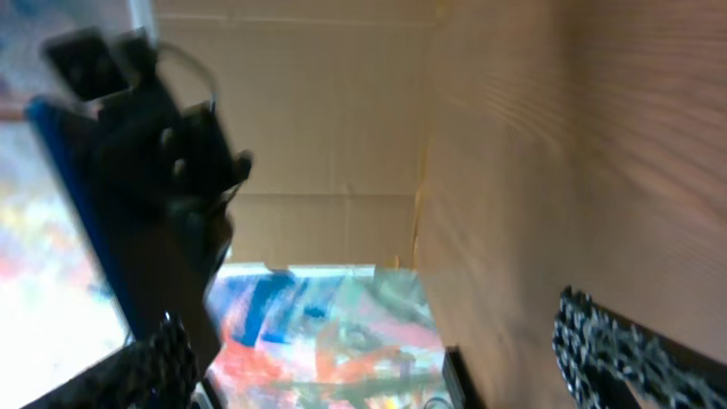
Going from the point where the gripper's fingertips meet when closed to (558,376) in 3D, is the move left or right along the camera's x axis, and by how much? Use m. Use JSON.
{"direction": "right", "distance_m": 0.046}

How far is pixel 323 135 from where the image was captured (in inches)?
33.31

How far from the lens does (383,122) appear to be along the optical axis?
0.840 metres

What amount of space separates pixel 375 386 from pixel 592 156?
111.4 cm

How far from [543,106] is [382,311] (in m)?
0.827

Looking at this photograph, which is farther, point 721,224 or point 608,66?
point 608,66

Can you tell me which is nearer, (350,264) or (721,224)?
(721,224)

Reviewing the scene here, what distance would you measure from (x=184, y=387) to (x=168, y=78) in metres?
0.835

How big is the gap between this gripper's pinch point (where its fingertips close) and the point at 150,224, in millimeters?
159

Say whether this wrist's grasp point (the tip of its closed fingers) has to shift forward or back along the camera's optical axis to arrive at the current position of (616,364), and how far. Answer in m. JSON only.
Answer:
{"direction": "back", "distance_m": 0.028}

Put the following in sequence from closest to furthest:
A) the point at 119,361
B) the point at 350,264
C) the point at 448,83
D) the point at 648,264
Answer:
1. the point at 119,361
2. the point at 648,264
3. the point at 448,83
4. the point at 350,264

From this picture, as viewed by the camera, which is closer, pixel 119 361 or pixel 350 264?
pixel 119 361

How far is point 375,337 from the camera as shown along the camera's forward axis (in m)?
1.120

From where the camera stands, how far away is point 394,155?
871 mm

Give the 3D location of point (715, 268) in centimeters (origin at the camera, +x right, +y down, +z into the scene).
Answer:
(20.1, 3.7, 20.7)

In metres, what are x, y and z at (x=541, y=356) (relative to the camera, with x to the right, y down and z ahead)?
(0.189, 0.160, 0.380)

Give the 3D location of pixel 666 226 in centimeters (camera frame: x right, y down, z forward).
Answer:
(20.0, 1.6, 23.8)

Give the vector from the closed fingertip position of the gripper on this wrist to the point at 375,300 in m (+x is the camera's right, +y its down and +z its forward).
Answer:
(0.045, 0.247, 0.971)

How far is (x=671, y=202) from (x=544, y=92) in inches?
7.27

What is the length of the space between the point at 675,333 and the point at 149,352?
0.960 feet

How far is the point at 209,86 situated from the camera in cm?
78.9

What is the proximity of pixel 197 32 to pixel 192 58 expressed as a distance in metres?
0.053

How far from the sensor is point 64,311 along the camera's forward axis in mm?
1009

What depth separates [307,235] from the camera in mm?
947

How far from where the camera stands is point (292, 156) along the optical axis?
86.0cm

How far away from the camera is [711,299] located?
0.209m

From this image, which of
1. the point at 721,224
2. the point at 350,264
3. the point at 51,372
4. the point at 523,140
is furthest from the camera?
the point at 51,372
